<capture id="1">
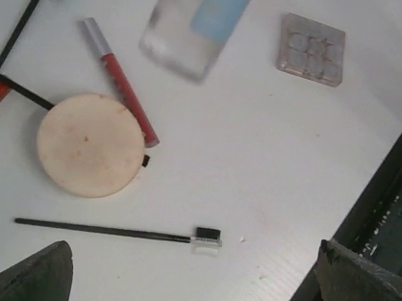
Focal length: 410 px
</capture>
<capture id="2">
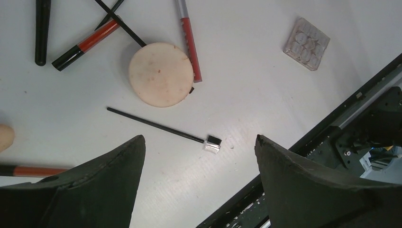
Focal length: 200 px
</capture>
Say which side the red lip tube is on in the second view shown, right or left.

Left

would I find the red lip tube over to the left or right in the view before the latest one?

Left

